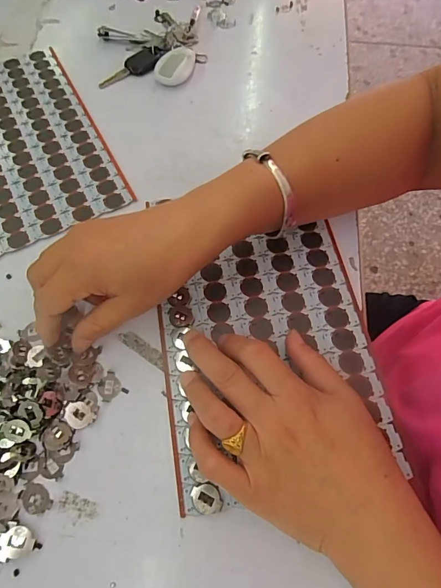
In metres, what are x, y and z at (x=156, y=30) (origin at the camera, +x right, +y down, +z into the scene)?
(-0.076, -0.313, 0.453)

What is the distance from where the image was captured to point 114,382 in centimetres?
28.3

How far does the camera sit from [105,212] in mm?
343

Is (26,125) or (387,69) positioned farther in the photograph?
(387,69)

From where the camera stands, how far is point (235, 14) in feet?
1.538

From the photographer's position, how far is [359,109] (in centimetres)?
28.6

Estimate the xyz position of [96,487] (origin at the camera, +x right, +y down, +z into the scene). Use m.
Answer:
(-0.083, 0.128, 0.254)

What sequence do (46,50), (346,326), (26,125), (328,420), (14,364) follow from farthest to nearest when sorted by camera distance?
(46,50) > (26,125) > (346,326) > (14,364) > (328,420)

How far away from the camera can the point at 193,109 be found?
404 millimetres

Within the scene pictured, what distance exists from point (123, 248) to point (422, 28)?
6.723 feet

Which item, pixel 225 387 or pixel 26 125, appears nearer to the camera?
pixel 225 387

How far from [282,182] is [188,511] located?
0.734 ft

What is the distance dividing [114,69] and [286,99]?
193 mm

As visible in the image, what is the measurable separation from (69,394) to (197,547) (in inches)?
5.13

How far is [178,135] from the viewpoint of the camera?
388 mm

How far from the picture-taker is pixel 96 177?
360mm

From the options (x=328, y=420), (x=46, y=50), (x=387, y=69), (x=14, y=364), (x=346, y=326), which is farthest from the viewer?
(x=387, y=69)

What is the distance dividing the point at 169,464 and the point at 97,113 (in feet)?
1.124

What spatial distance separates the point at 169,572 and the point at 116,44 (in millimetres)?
515

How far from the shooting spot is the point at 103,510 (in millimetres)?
249

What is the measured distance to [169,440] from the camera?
0.888 ft

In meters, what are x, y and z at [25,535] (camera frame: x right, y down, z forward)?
(-0.122, 0.151, 0.236)

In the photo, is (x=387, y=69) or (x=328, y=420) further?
(x=387, y=69)
